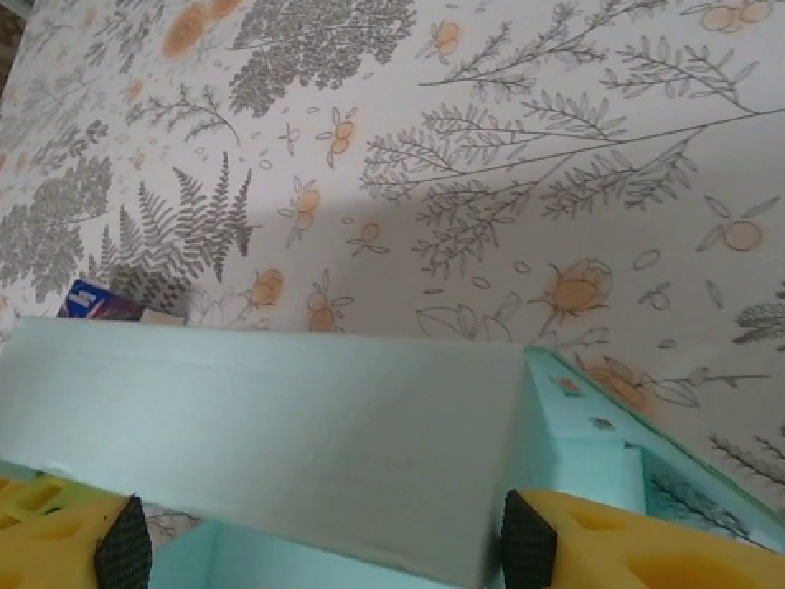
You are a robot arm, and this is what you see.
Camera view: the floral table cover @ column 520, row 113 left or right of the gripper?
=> right
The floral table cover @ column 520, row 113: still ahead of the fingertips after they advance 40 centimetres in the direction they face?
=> No
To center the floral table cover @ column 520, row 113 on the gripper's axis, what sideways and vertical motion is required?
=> 7.7 centimetres right; 2.5 centimetres up
